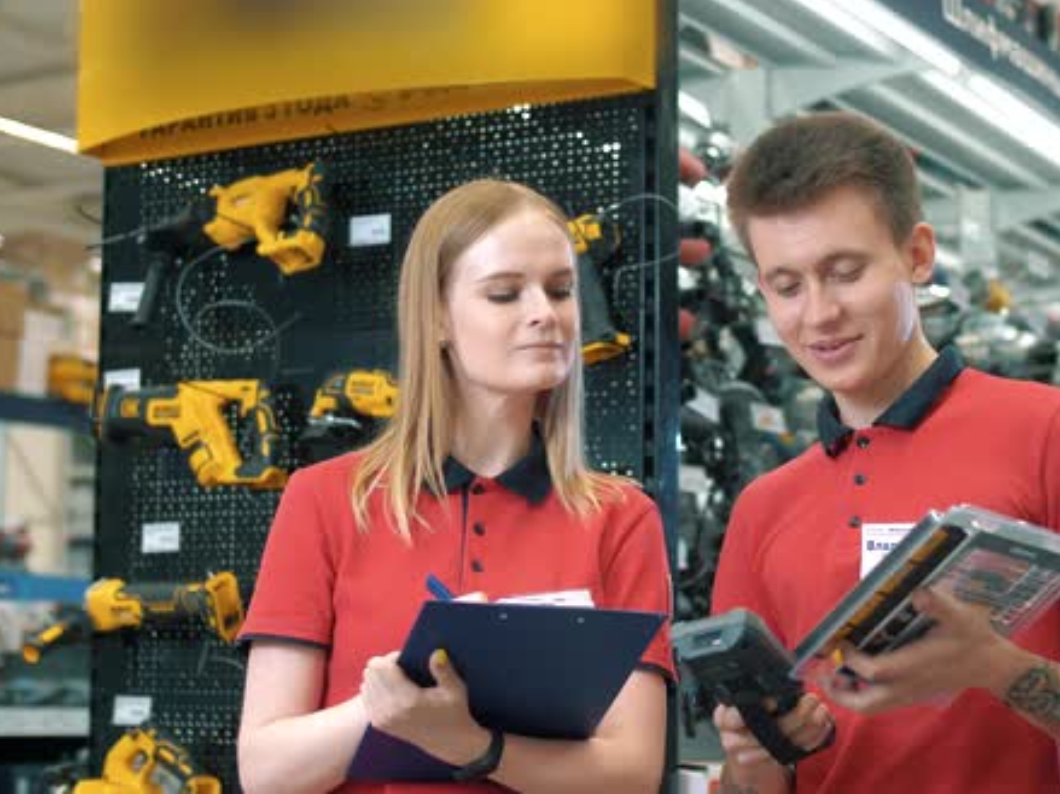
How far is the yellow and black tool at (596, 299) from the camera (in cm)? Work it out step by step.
Edges: (593, 213), (607, 360)
True size across the view ≈ 28.7 cm
Apparent size = √((607 − 593)² + (360 − 213)²) = 148 px
Focal length ≈ 1730 px
Depth = focal length × true size ÷ apparent size = 1730 × 28.7 ÷ 148 = 335.5 cm
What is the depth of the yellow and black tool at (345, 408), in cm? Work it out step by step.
Edges: (308, 408), (395, 408)
True size across the view ≈ 18.5 cm
Apparent size = 395 − 308 = 87 px
Depth = focal length × true size ÷ apparent size = 1730 × 18.5 ÷ 87 = 367.9 cm
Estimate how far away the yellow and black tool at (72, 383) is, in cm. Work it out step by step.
Edges: (72, 354), (72, 403)
True size across the view ≈ 25.5 cm
Apparent size = 403 − 354 = 49 px
Depth = focal length × true size ÷ apparent size = 1730 × 25.5 ÷ 49 = 900.3 cm
